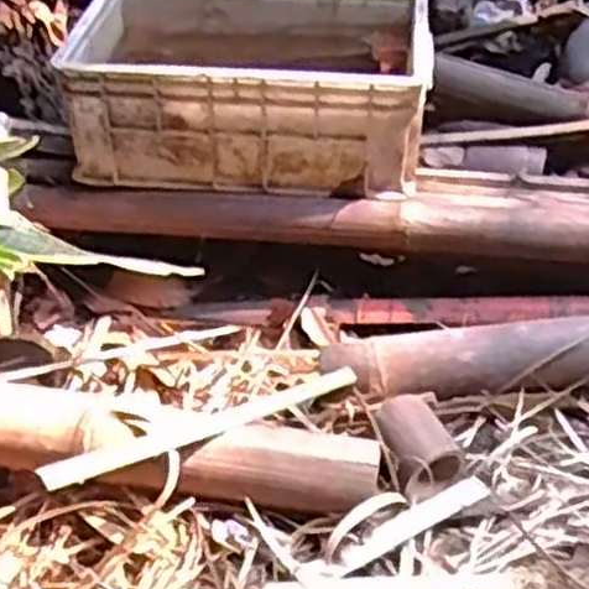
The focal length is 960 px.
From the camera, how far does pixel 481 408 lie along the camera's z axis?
0.97 metres

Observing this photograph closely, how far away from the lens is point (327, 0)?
48.08 inches

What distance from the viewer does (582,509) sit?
0.85 meters

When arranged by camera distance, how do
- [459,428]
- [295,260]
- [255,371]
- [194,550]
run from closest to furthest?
[194,550] < [459,428] < [255,371] < [295,260]

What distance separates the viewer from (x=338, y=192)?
3.576 ft

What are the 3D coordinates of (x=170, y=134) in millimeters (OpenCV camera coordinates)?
(-138, -177, 1075)

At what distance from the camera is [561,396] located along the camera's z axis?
96.1cm

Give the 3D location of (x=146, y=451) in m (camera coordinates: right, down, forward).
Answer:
(-0.127, 0.135, 0.822)

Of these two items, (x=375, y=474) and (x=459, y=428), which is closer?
(x=375, y=474)

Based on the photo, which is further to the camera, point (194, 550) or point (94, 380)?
point (94, 380)

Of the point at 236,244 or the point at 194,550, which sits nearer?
the point at 194,550

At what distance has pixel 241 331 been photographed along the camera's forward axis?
1117mm

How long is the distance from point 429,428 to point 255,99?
1.299 ft

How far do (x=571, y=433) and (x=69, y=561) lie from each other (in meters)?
0.50

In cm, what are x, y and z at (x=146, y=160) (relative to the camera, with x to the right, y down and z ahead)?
(-16.8, -15.2, 110.4)

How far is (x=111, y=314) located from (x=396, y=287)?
347 millimetres

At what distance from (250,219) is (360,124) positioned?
178mm

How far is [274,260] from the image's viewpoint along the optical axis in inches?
46.74

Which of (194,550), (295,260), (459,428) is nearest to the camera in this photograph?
(194,550)

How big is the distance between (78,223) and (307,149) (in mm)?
281

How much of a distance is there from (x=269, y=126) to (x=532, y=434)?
1.418ft

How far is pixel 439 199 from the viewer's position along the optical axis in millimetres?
1069

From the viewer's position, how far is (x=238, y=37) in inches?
48.18
